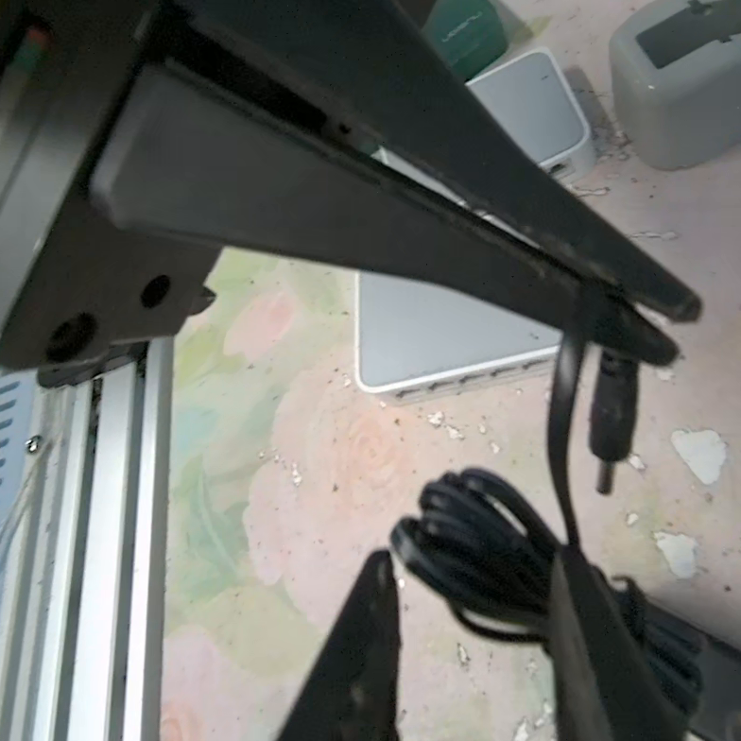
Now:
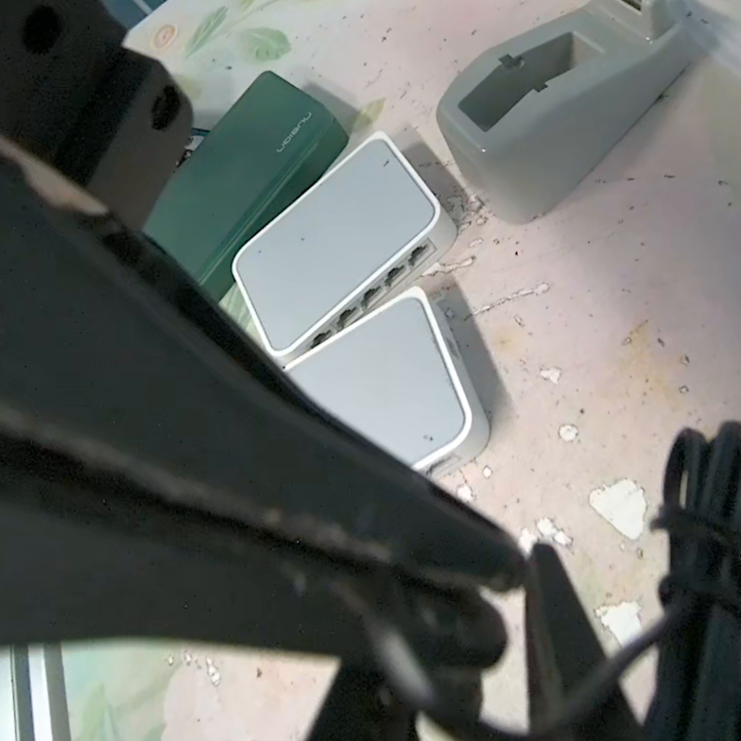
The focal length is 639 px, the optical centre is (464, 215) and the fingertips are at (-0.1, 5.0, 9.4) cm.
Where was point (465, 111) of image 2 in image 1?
[641, 44]
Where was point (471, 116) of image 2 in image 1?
[646, 51]
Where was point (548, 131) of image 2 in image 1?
[719, 86]
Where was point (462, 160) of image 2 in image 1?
[623, 92]
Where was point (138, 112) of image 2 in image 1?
out of view
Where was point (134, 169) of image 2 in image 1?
out of view
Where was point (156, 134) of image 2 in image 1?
out of view
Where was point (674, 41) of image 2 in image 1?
out of view
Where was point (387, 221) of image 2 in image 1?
[535, 131]
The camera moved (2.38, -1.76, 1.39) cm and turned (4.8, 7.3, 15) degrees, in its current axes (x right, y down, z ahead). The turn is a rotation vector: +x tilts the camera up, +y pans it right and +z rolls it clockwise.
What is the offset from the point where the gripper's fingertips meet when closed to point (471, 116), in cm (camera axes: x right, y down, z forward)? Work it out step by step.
Same point in image 1: (646, 51)
Lens distortion: small
With the camera's turn undone = (646, 51) rotated by (-4.8, -7.3, -15) degrees = (520, 80)
Shift in x = 520 - 471 = 49 px
Pixels from centre = 520 - 464 = 56 px
Depth = (focal length * move right - pixels from centre * move ahead) / shift = (639 * 2.38 - 56 * 1.39) / 49 = (1520.82 - 77.84) / 49 = 1442.98 / 49 = 29.4 cm
Right of the camera ≈ 0.3 cm
Down from the camera ≈ -4.2 cm
Offset = (right, down, depth) - fingertips = (0.3, -4.2, 29.4) - (-0.1, 5.0, 9.4) = (0.4, -9.2, 20.0) cm
Between the fingers? no
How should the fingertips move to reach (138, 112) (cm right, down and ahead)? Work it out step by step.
Same point in image 1: out of view, so can't triangulate
Estimated depth ≈ 10.3 cm
Right of the camera = (x - centre x) * depth / focal length = (138 - 464) * 10.3 / 639 = -5.3 cm
Down from the camera = (y - centre y) * depth / focal length = (112 - 215) * 10.3 / 639 = -1.7 cm
Offset = (right, down, depth) - fingertips = (-5.3, -1.7, 10.3) - (-0.1, 5.0, 9.4) = (-5.2, -6.7, 0.9) cm
Between the fingers? no
